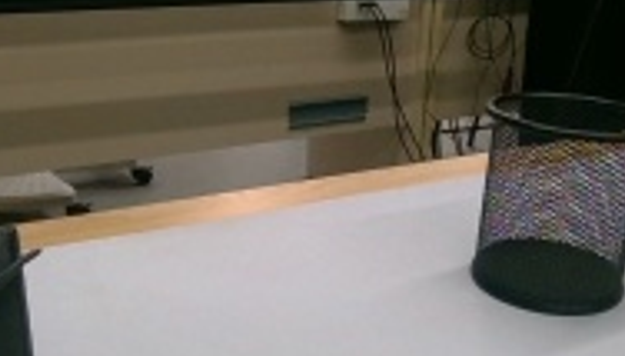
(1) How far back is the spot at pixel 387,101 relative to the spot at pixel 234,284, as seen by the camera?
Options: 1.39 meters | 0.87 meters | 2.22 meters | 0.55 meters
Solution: 1.39 meters
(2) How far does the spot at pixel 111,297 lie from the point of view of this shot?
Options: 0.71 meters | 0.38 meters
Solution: 0.38 meters
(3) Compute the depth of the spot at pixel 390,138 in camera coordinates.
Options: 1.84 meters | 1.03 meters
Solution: 1.84 meters
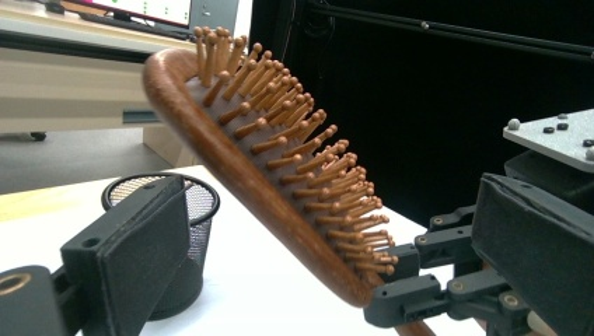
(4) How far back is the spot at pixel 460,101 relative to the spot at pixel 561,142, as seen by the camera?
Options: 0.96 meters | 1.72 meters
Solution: 0.96 meters
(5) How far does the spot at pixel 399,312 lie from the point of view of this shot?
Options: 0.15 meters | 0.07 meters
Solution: 0.15 meters
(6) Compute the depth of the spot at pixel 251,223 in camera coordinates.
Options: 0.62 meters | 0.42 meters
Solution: 0.42 meters
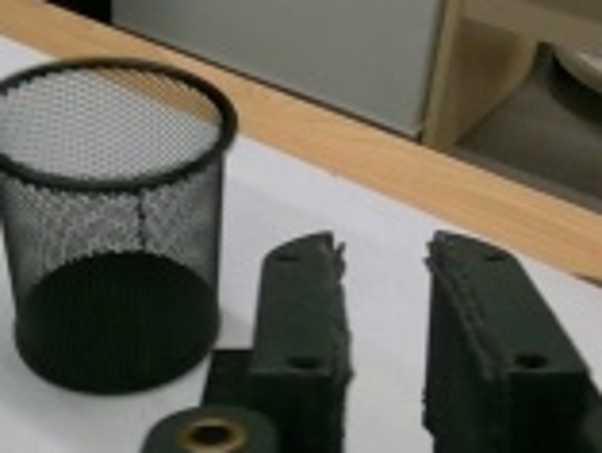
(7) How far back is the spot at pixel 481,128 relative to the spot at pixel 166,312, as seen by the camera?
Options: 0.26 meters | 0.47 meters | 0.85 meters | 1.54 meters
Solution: 1.54 meters
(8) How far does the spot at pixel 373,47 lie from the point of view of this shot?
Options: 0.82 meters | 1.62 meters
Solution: 1.62 meters
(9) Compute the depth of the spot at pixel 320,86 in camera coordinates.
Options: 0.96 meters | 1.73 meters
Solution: 1.73 meters
